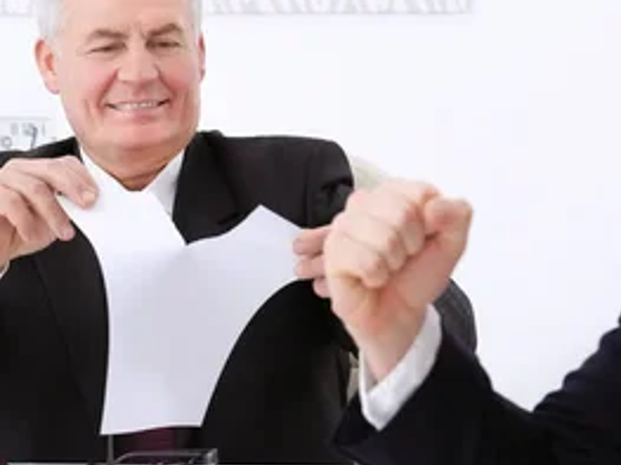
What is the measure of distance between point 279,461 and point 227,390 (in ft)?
0.42

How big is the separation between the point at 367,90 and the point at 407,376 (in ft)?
7.56

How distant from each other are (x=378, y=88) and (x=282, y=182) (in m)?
1.33

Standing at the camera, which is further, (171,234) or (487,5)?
(487,5)

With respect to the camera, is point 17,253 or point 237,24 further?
point 237,24

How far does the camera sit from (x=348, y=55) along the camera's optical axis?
3.72 m

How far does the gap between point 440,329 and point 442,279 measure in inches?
2.4

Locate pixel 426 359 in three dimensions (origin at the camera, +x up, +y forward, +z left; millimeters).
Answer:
(-112, 1469, -102)

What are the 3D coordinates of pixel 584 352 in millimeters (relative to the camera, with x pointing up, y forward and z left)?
(-269, 3745, -610)

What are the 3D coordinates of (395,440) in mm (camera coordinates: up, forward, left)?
(-184, 1476, -75)

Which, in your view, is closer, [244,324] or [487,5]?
[244,324]

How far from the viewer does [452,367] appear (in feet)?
4.88

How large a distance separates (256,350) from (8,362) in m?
0.35

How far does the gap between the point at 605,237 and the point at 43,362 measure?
177cm

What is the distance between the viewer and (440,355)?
4.87ft

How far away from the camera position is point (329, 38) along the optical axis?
3728 mm

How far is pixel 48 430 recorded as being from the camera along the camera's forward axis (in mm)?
2258

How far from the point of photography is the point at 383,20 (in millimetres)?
3726

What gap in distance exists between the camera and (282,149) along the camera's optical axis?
2.47 m

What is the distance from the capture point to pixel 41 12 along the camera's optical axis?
2445mm

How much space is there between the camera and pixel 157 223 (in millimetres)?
2211
